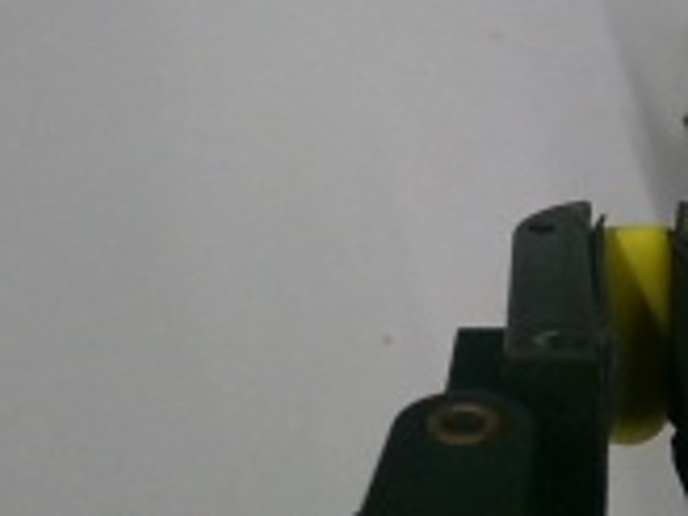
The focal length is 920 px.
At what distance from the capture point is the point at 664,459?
0.572 feet

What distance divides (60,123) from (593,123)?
118 mm

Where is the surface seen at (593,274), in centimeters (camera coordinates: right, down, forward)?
(2.2, 0.2, 8.0)

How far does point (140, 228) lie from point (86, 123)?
1.12 inches

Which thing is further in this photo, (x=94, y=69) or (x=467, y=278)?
(x=94, y=69)

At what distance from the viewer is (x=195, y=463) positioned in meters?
0.191

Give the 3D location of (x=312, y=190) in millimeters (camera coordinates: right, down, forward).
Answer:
(-6, -15, 202)

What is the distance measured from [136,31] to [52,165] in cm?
3.6

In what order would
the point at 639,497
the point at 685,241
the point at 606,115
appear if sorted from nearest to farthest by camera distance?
the point at 685,241 → the point at 639,497 → the point at 606,115

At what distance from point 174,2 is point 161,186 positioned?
1.80 inches

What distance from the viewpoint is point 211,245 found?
0.203m

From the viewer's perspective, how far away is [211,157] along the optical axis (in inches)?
8.22

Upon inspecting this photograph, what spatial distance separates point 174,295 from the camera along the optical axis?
7.92 inches

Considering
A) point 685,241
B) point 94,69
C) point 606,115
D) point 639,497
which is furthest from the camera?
point 94,69

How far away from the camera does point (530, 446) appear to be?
0.064 meters

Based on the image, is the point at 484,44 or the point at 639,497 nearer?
the point at 639,497

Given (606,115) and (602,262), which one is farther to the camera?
(606,115)

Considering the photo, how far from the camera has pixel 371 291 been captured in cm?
19.4

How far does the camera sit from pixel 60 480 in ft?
0.639

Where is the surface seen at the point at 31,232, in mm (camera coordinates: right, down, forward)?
(-64, -6, 211)

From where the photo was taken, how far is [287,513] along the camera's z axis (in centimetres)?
18.5

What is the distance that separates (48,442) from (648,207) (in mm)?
130

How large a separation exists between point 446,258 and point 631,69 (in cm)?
6.1
